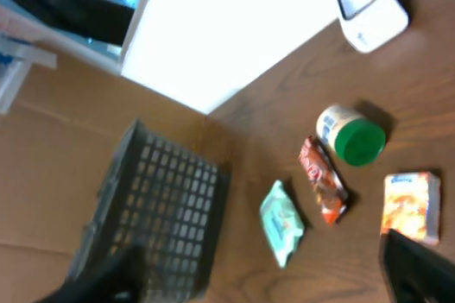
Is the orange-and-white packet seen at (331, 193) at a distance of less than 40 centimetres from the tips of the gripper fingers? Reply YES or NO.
YES

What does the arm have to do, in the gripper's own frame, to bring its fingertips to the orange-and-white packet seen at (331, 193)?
right 10.7 centimetres, down 15.2 centimetres, forward 27.8 centimetres

